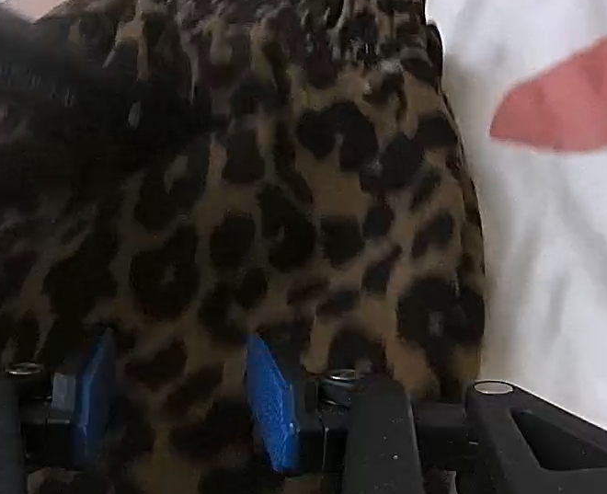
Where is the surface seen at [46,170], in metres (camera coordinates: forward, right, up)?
(0.218, -0.087, 0.025)

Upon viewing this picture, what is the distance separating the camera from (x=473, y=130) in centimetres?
25.2

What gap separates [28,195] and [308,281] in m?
0.103

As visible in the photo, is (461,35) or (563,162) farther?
(461,35)

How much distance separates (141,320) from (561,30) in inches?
8.44

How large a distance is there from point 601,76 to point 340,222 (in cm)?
13.8

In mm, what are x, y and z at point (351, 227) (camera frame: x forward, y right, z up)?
(202, 14, 6)

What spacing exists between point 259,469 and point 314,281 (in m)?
0.056

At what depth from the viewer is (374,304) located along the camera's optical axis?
190mm

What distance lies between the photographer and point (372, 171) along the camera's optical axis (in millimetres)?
206

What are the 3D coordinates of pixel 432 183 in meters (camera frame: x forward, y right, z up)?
(0.206, 0.040, 0.019)

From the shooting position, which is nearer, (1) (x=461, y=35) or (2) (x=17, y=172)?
(2) (x=17, y=172)

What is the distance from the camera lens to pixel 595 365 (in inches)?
7.65

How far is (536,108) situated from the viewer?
0.254 m

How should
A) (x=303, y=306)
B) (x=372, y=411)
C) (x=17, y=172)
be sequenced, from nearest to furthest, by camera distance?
(x=372, y=411) → (x=303, y=306) → (x=17, y=172)

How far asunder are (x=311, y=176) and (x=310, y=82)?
0.032m

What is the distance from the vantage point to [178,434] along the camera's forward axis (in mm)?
174

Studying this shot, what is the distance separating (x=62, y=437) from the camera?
8.5 centimetres

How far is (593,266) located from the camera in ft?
0.696

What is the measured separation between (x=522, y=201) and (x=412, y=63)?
61mm

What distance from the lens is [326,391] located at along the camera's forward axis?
0.329 ft

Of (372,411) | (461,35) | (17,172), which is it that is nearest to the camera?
(372,411)

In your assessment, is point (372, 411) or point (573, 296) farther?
point (573, 296)
